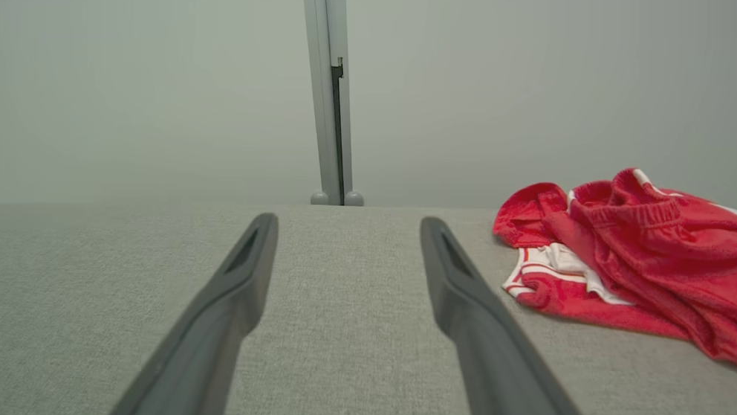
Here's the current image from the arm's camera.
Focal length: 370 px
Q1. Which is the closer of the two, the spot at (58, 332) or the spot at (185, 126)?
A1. the spot at (58, 332)

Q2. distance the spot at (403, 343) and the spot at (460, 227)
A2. 18.1 cm

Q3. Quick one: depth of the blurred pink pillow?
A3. can't see any blurred pink pillow

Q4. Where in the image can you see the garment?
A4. (660, 262)

